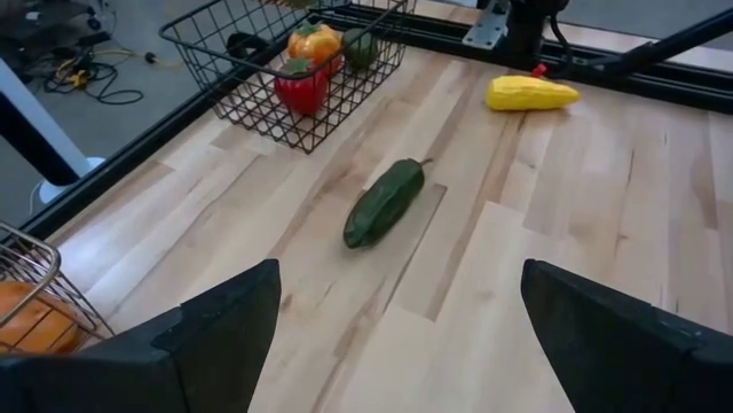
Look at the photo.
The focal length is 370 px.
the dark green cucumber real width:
43 mm
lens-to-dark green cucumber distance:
371 mm
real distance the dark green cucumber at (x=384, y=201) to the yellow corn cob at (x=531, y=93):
267 mm
